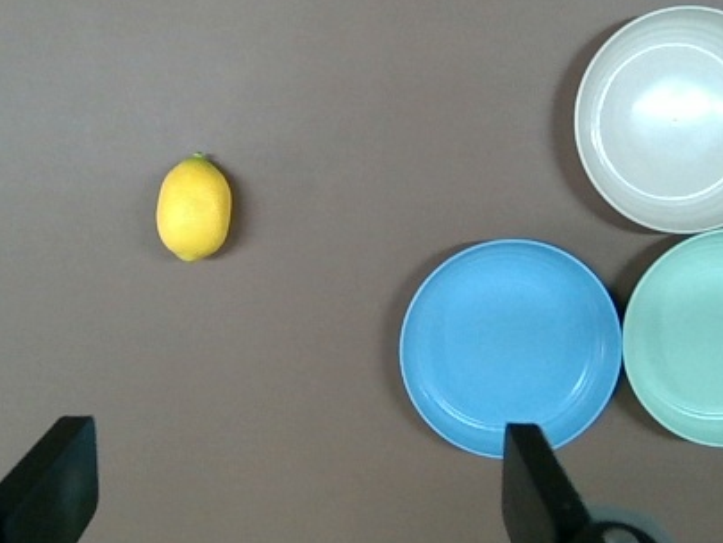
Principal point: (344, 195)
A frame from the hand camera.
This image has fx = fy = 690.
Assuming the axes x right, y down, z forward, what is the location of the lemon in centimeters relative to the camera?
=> [-12.4, 0.8, 56.7]
